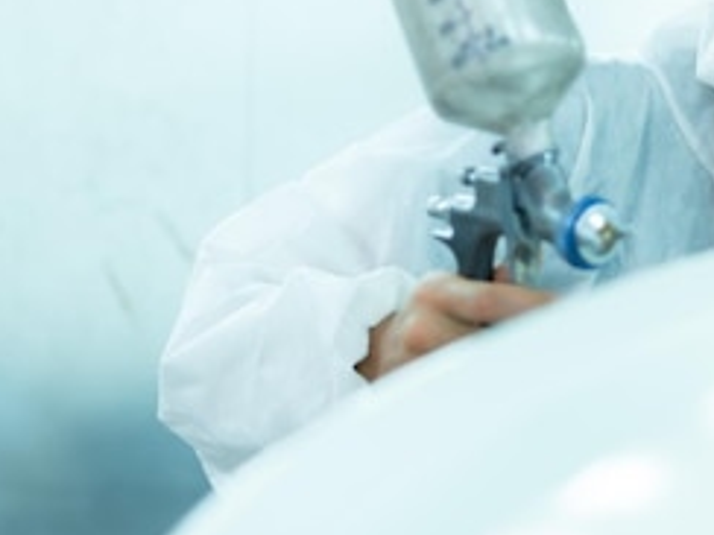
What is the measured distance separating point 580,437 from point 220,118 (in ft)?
5.45

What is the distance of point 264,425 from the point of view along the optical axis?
117cm

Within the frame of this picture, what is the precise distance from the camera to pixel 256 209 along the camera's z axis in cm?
131

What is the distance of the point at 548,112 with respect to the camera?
0.85 metres

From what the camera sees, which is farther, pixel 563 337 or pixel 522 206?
pixel 522 206

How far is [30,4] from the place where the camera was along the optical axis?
1.90 metres

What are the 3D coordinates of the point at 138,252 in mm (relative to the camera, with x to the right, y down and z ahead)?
(-293, -21, 2009)

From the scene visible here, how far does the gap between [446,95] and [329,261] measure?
1.62 feet

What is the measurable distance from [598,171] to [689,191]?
11 cm

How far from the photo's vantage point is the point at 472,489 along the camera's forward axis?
477 mm

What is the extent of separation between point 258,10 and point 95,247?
0.45m

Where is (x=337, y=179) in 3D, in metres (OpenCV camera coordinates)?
(-0.02, -0.08, 1.31)

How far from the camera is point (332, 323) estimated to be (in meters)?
1.12

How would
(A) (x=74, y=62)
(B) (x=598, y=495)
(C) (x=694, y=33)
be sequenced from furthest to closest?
(A) (x=74, y=62), (C) (x=694, y=33), (B) (x=598, y=495)

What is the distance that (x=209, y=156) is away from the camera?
2091mm

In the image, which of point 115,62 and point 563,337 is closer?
point 563,337

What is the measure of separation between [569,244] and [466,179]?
0.42 ft

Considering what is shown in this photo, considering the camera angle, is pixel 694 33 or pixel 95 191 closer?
pixel 694 33

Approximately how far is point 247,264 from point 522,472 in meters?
0.79

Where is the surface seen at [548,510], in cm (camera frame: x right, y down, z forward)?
(6, 8, 46)

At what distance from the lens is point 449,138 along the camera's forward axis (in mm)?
1315

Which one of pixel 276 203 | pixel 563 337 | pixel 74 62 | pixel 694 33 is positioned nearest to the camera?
pixel 563 337

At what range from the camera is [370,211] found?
4.23ft
